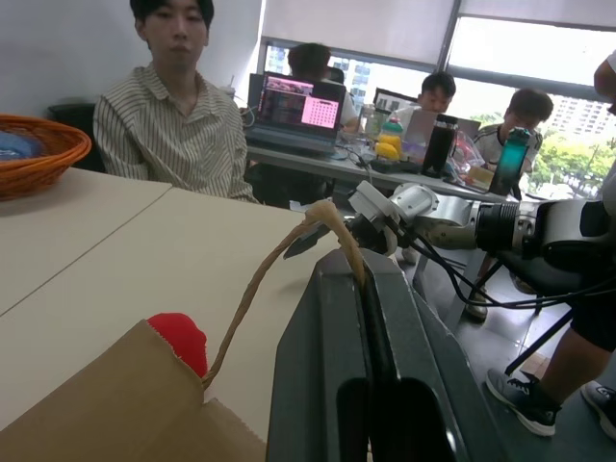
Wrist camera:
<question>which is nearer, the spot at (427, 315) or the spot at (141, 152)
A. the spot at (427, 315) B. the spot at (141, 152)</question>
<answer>A</answer>
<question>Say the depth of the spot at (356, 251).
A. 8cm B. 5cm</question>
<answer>A</answer>
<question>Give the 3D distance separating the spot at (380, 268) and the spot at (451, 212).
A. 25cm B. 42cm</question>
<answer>B</answer>
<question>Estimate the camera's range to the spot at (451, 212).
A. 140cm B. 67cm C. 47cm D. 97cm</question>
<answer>C</answer>
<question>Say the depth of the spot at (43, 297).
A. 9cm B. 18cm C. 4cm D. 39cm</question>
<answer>D</answer>
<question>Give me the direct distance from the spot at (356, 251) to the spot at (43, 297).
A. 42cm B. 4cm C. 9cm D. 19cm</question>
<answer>A</answer>
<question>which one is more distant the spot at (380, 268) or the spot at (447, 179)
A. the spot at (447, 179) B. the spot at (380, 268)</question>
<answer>A</answer>
